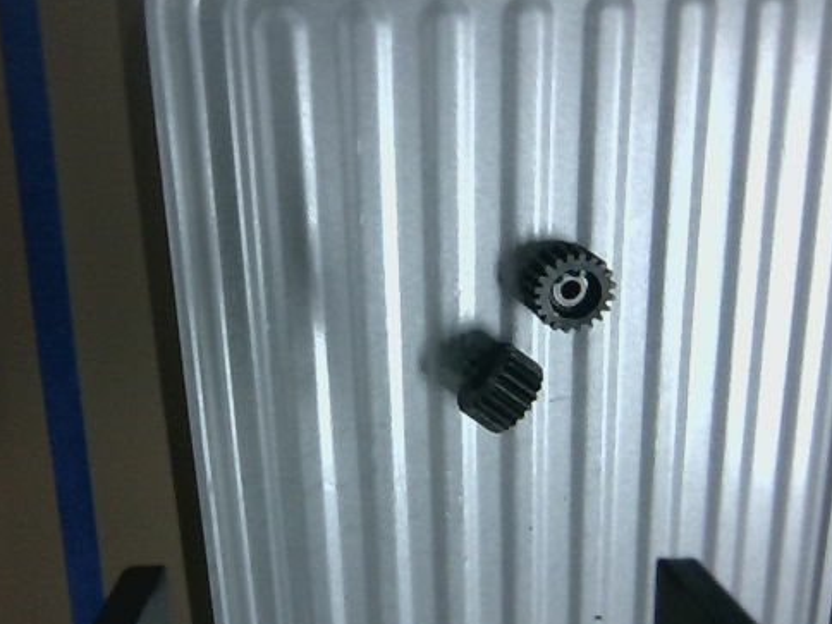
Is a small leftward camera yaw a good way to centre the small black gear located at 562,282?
No.
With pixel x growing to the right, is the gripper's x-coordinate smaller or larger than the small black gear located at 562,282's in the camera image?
Smaller.
